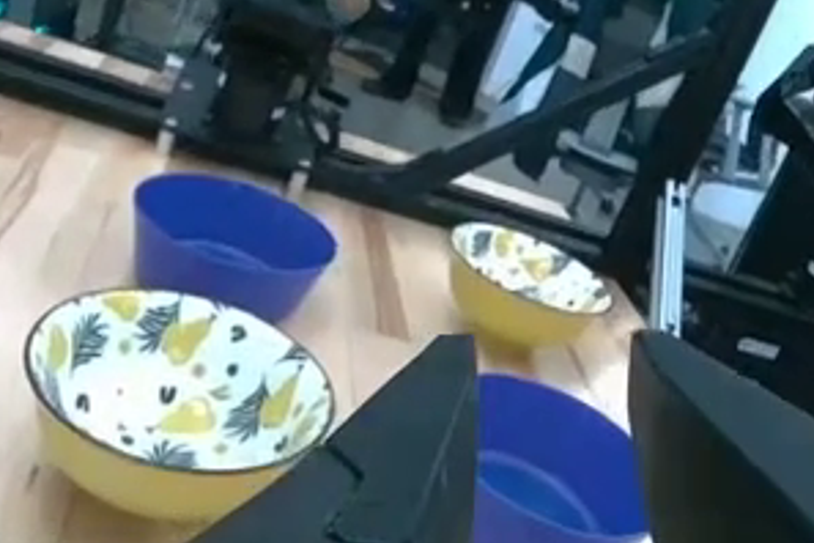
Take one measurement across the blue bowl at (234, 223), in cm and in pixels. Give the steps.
Physical size ≈ 12.1 cm
Opposite edges: (136, 219), (324, 270)
Size in the image = √((324 - 136)² + (270 - 219)²) = 195 px
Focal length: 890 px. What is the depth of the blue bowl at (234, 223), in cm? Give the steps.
Depth = focal length · physical size / size in the image = 890 · 12.1 / 195 = 55.2 cm
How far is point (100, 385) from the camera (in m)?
0.39
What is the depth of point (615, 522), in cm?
45.4
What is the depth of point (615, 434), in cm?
47.6
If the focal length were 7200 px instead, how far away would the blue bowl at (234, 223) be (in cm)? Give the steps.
Depth = focal length · physical size / size in the image = 7200 · 12.1 / 195 = 446.8 cm
